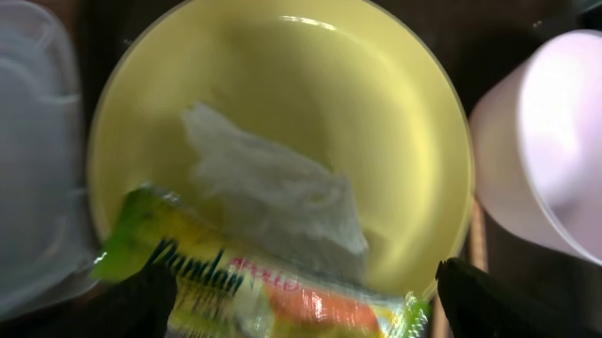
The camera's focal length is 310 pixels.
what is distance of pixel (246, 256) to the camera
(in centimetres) 13.1
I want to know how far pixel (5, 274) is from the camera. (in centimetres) 13.0
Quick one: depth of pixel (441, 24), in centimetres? 19.8
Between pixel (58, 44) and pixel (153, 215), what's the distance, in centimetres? 9.8
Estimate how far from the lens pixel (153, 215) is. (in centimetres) 12.8
